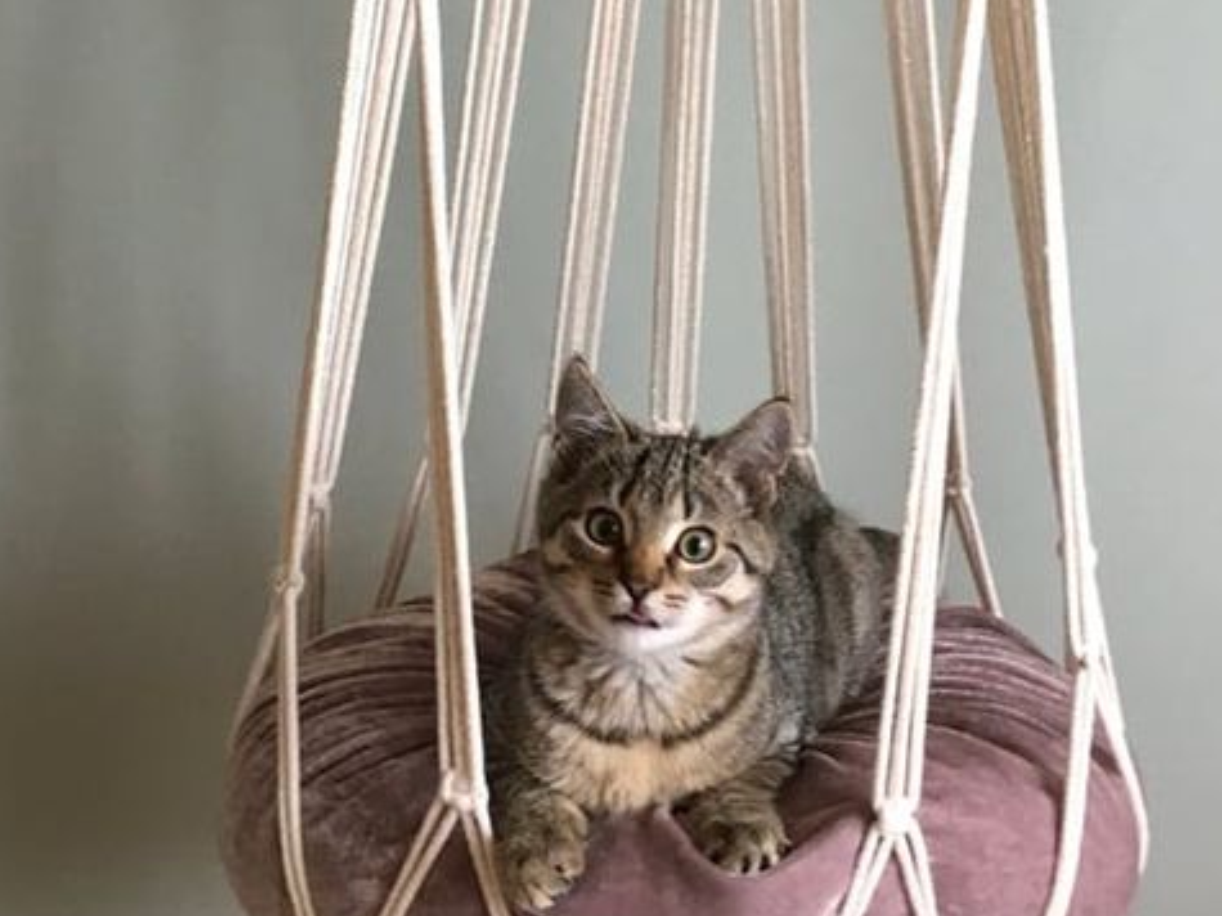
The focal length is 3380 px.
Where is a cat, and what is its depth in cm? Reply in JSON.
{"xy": [677, 636], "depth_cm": 140.5}
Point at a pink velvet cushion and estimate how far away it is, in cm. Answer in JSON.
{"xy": [662, 896], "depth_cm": 131.8}
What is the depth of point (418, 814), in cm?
137.1
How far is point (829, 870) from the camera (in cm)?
132.2
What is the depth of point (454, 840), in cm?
135.2
